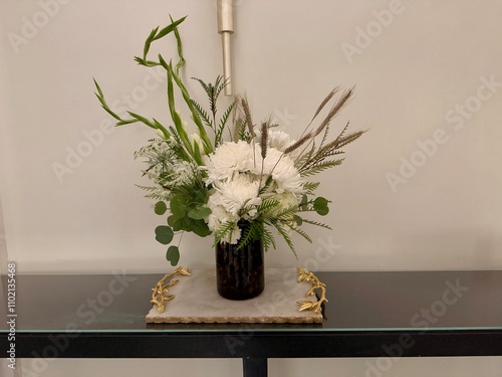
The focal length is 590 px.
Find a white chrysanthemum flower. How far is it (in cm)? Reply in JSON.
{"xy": [229, 161], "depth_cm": 130.0}
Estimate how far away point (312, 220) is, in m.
1.659
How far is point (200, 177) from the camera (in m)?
1.370
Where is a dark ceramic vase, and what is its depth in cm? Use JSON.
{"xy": [240, 270], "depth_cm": 140.5}
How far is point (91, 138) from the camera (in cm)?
167.7
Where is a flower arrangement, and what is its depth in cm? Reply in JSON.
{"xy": [231, 164], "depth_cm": 129.8}
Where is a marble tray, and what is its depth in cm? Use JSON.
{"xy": [230, 311], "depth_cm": 137.6}
